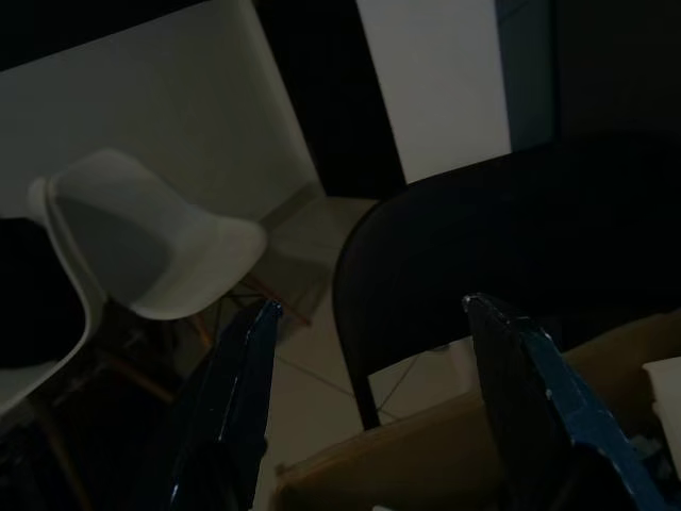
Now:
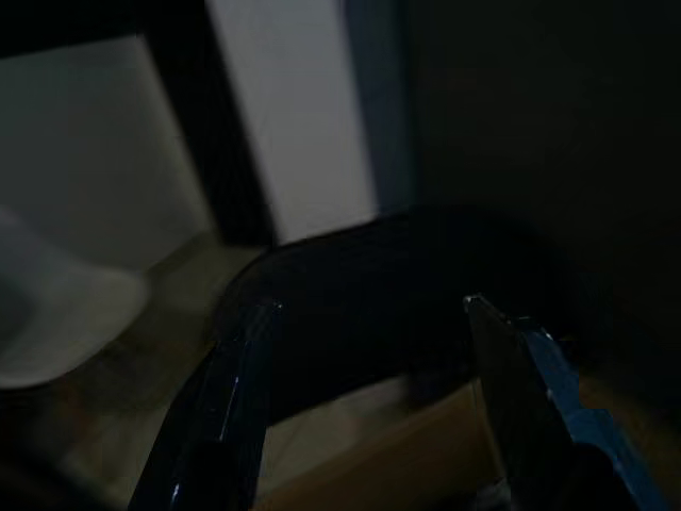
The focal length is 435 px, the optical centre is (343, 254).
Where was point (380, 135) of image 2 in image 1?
[515, 60]
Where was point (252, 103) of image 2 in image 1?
[376, 37]
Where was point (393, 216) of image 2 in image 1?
[528, 150]
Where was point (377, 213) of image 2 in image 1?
[509, 147]
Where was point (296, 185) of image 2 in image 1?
[420, 122]
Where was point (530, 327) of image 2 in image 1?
on the gripper
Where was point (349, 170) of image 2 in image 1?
[480, 102]
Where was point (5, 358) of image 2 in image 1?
[154, 295]
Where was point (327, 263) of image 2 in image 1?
[456, 201]
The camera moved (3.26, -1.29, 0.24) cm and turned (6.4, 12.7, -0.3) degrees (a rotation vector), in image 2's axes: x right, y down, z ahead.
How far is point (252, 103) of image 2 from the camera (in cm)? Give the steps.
In image 1: (376, 37)
Lens distortion: small
With the camera's turn undone = (376, 37) rotated by (-6.4, -12.7, 0.3) degrees = (281, 93)
Parallax in x = 281 - 252 = 29 px
Pixels from centre = 281 - 343 = -62 px
Depth = (focal length × move right - pixels from centre × move ahead) / parallax = (435 × 3.26 - (-62) × 0.24) / 29 = (1418.1 - (-14.88)) / 29 = 1432.98 / 29 = 49.4 cm
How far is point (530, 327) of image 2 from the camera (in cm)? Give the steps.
In image 1: it moves with the camera, so can't triangulate
Depth ≈ 8.7 cm
